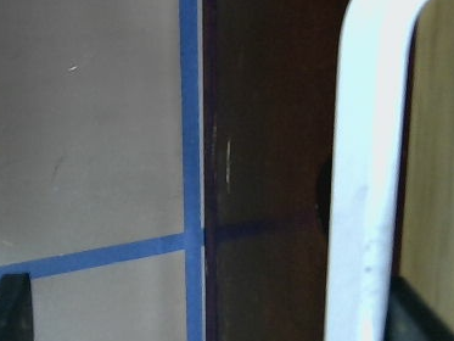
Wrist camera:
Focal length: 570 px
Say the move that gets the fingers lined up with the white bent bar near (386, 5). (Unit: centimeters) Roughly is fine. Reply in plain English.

For a straight-on approach to the white bent bar near (386, 5), shift the end effector 4 cm right and 7 cm up.

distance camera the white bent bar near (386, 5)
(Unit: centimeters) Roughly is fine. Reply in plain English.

The distance between the camera and the white bent bar near (386, 5) comes out to 12 cm.

